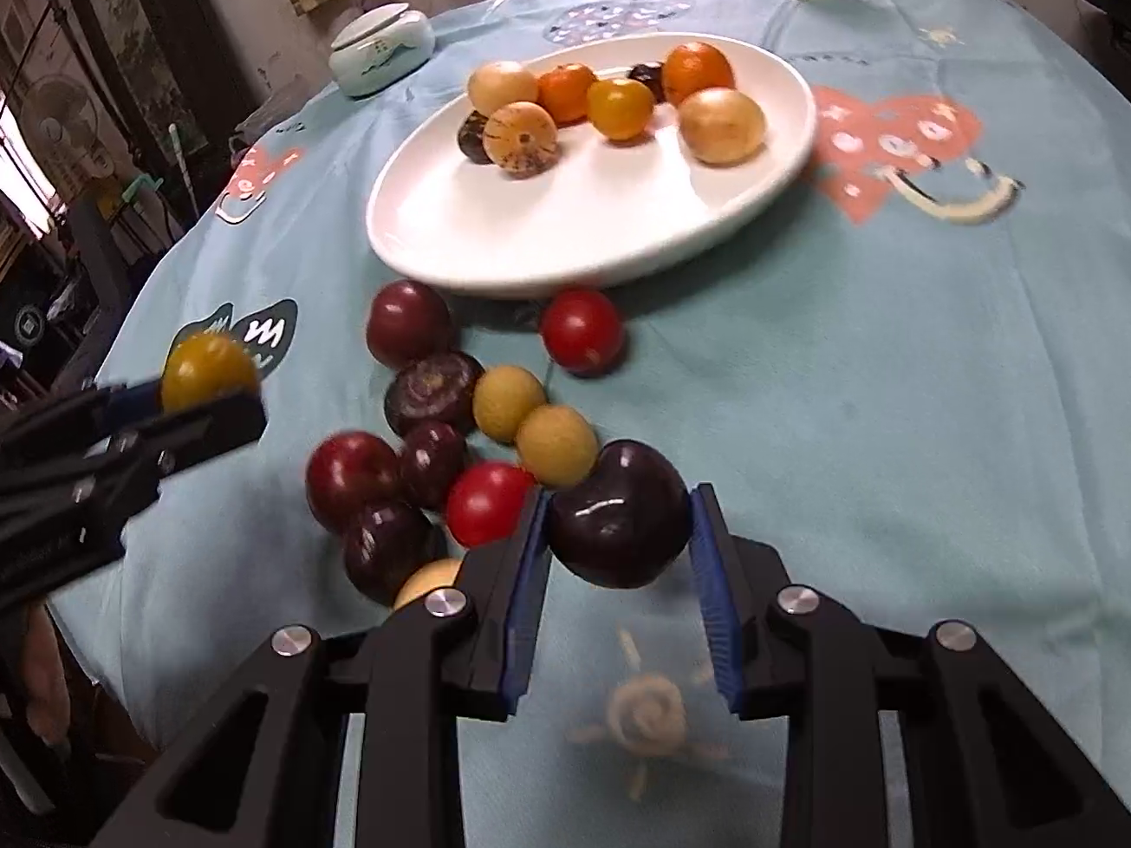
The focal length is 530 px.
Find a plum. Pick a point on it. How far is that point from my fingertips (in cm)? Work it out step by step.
Where the fingertips would meet: at (628, 513), depth: about 12.9 cm
Plum: at (619, 525), depth: about 10.5 cm
Forward = object depth - fingertip depth = 10.5 - 12.9 = -2.4 cm
Right of the fingertips: about -0.2 cm
Down from the fingertips: about -0.4 cm
Distance = sqrt(forward^2 + right^2 + down^2) = sqrt((-2.4)^2 + (-0.2)^2 + (-0.4)^2) = 2.4 cm
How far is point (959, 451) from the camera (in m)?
0.152
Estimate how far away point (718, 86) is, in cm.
26.7
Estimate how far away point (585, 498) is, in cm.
11.0
